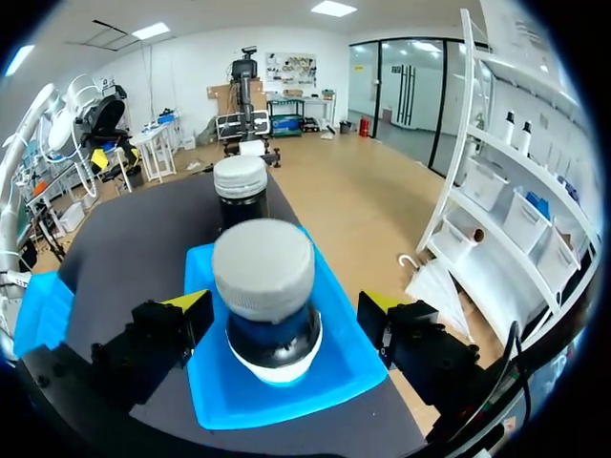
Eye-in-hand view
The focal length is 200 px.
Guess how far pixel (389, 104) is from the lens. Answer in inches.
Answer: 119.9 in
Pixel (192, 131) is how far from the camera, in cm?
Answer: 336.3 cm
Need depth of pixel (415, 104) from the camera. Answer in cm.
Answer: 252.3 cm
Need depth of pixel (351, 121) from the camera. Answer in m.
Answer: 4.137 m
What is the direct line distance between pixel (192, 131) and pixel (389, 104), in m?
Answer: 3.889 m
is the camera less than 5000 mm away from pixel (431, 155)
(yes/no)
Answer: yes
